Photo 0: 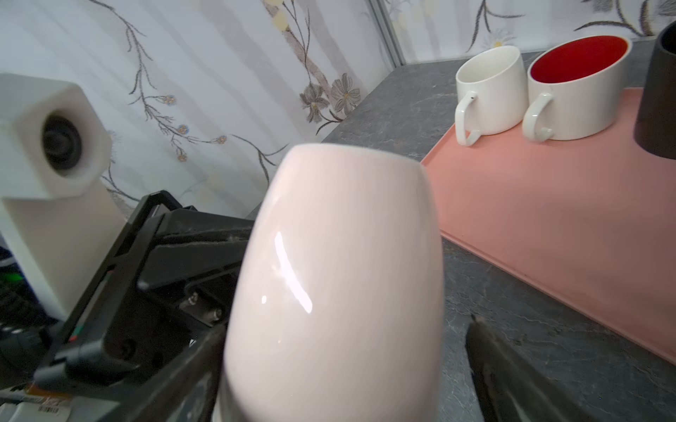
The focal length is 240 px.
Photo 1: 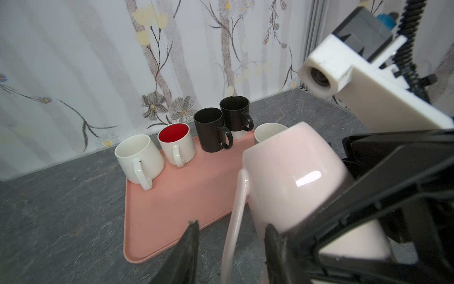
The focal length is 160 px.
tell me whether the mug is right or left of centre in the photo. left
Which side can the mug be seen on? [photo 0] right
